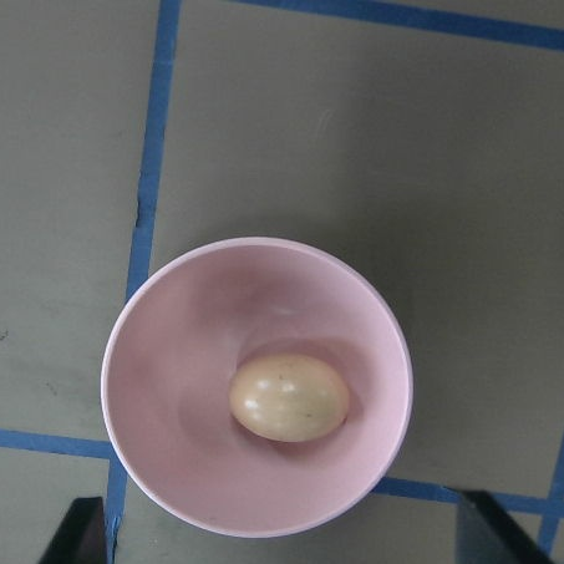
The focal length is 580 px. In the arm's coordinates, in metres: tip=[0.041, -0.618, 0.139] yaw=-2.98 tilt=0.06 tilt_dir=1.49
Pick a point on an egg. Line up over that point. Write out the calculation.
Egg: at (290, 397)
Where the gripper would land: (260, 385)
Gap right in the picture ~ 0.014 m
Gap up in the picture ~ -0.005 m
Picture right, in the arm's axes = (cos(yaw), sin(yaw)) = (cos(-2.98), sin(-2.98)) = (-0.987, -0.161)
Picture up, in the arm's axes = (-sin(yaw), cos(yaw)) = (0.161, -0.987)
Move = gap right * picture right + gap up * picture up = 0.014 * (-0.987, -0.161) + (-0.005) * (0.161, -0.987) = (-0.015, 0.003) m
Target = tip + move = (0.041, -0.618) + (-0.015, 0.003) = (0.026, -0.615) m
Distance to move = sqrt((-0.015)**2 + 0.003**2) = 0.015 m
Lined up before the move (within 0.02 m)? 0.015 < 0.02, so yes
